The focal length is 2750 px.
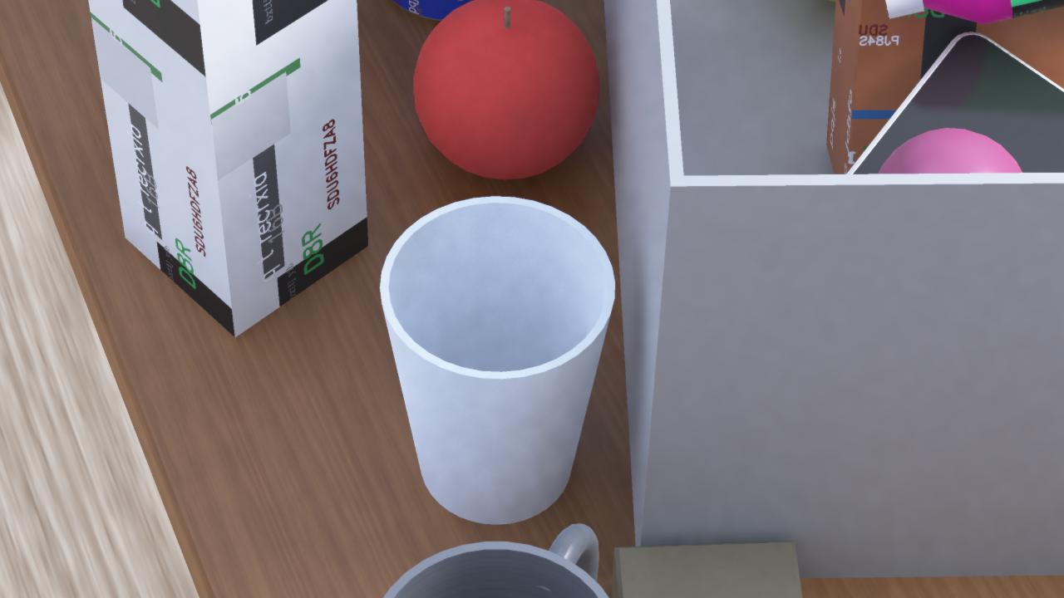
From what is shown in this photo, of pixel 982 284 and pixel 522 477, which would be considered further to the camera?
pixel 522 477

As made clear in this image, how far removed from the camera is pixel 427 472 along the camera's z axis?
101.6 cm

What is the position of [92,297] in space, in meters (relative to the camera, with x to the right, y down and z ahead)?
(-0.174, 0.000, 1.090)

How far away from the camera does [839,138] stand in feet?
3.606

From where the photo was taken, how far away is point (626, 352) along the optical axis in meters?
1.062

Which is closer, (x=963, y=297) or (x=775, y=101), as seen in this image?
(x=963, y=297)

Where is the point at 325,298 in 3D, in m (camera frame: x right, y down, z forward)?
(-0.082, 0.000, 1.089)

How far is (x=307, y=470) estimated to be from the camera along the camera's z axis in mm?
1037

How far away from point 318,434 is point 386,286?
0.111 meters

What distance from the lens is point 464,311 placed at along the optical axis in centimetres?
101.7

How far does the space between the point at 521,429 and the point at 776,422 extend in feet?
0.302

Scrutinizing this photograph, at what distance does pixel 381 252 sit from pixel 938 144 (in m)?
0.249

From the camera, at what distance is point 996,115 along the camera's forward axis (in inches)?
40.60

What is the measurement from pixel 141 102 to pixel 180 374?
0.113 meters

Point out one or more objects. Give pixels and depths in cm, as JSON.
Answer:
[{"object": "cup", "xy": [496, 318], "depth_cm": 102.2}]

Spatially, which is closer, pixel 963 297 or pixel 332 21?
pixel 963 297

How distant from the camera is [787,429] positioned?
3.075 ft

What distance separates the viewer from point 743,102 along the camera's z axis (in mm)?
1155
